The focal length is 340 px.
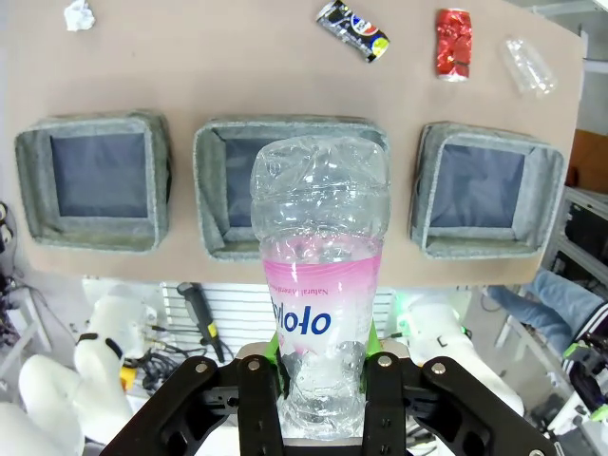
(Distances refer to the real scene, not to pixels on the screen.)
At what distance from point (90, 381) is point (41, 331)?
184.0cm

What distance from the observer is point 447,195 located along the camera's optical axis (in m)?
0.601

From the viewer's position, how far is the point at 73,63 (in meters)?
0.460

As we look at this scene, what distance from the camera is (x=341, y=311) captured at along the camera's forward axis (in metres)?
0.102

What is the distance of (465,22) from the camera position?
0.439 metres

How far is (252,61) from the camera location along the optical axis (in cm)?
49.5

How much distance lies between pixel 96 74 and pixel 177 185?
254 mm

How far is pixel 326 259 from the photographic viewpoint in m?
0.099

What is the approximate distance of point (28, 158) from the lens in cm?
48.0

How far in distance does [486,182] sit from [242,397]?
2.097ft

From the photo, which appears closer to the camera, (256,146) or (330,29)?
(330,29)

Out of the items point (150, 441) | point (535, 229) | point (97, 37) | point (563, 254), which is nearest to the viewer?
point (150, 441)

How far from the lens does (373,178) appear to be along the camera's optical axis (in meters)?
0.103

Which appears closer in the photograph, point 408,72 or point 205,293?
point 408,72

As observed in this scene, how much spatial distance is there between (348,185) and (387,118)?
0.496 metres

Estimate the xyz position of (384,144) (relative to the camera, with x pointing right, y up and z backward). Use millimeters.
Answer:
(117, 130, -490)

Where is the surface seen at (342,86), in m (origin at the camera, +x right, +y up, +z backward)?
(0.060, 0.235, -0.520)

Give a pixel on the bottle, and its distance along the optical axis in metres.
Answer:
[319,286], 0.100 metres
